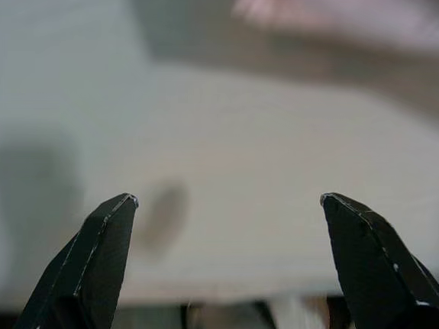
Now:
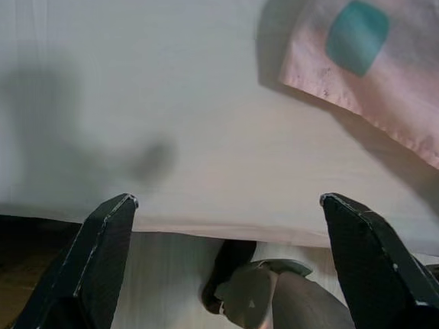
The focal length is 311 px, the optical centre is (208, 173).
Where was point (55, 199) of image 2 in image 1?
out of view
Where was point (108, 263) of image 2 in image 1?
on the gripper
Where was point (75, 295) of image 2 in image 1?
on the gripper
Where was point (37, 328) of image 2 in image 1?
on the gripper
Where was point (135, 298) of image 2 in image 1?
out of view
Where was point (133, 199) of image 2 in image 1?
on the gripper
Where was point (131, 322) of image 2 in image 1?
out of view
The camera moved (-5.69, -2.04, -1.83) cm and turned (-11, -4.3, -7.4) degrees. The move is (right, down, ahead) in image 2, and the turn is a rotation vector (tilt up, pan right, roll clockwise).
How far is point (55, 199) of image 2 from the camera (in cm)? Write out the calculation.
Match in image 1: out of view, so can't triangulate
Estimated depth ≈ 26.2 cm
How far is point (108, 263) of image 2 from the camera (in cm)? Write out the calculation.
Match in image 1: it moves with the camera, so can't triangulate
Estimated depth ≈ 8.1 cm
